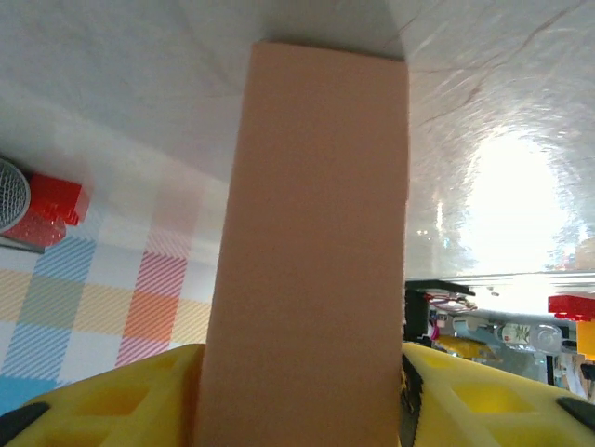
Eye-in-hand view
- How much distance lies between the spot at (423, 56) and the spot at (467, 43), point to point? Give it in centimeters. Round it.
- 1 centimeter
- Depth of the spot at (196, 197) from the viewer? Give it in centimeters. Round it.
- 26 centimeters
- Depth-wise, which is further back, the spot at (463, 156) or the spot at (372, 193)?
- the spot at (463, 156)
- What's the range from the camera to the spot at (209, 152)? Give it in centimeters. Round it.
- 17 centimeters
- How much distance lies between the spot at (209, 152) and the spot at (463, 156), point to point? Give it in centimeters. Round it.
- 11 centimeters
